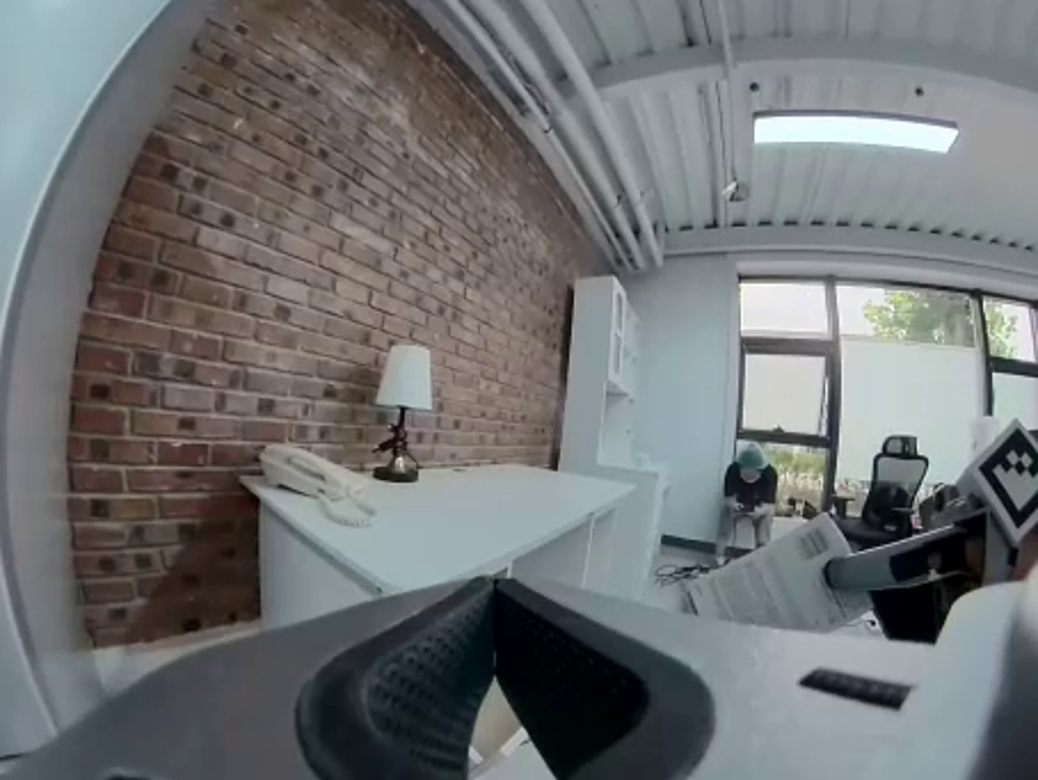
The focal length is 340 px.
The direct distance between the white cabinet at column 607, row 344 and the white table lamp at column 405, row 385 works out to one hundred forty-four centimetres.
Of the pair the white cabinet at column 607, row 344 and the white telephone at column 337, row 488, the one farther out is the white cabinet.
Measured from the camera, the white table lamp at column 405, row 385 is ninety-one centimetres away.
